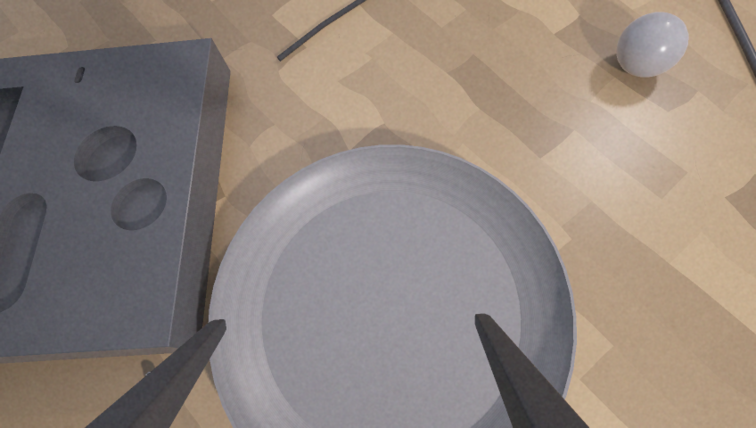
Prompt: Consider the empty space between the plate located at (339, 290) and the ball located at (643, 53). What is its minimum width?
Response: ~0.126 m

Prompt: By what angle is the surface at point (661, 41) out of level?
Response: ~39°

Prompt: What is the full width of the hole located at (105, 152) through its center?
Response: ~0.040 m

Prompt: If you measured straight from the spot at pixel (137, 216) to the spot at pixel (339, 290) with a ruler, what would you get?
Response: ~0.127 m

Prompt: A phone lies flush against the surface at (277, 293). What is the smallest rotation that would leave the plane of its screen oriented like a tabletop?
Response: ~0°

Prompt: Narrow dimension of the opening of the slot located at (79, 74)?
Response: ~0.005 m

